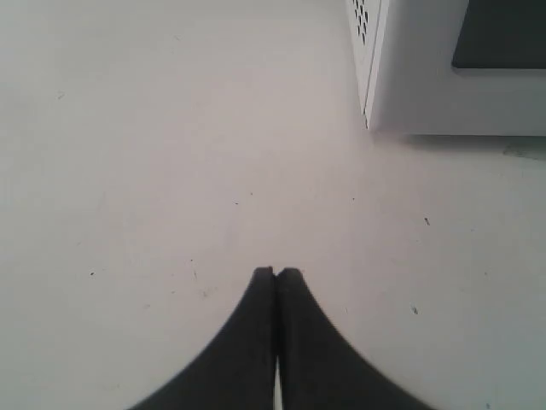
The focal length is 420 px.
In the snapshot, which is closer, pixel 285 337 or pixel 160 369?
pixel 285 337

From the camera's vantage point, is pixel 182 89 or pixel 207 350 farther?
pixel 182 89

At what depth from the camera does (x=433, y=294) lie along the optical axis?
0.860 ft

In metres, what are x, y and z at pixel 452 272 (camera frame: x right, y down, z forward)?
(0.117, 0.056, 0.274)

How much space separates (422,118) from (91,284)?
0.272 metres

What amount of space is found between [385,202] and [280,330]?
0.811 feet

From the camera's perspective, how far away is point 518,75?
1.022ft

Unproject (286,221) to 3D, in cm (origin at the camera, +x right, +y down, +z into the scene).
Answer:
(1.1, 2.6, 30.9)

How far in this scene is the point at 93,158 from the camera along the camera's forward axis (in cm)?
37.0

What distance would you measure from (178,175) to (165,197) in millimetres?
28

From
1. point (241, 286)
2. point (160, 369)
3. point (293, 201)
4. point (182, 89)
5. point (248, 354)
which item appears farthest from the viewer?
point (182, 89)

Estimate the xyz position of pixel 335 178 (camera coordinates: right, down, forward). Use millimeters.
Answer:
(53, -6, 344)

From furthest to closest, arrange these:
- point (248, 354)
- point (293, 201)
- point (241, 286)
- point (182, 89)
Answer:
point (182, 89), point (293, 201), point (241, 286), point (248, 354)

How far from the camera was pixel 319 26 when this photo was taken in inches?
22.99

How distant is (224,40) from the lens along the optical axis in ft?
1.822

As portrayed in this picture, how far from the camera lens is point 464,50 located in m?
0.297

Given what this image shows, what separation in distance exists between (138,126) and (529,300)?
34.4 cm

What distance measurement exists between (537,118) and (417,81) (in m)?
0.108

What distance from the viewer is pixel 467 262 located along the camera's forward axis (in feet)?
0.917

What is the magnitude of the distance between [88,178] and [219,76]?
200 mm

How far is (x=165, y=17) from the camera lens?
0.619m

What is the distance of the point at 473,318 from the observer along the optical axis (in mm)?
250

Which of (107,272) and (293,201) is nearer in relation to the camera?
(107,272)
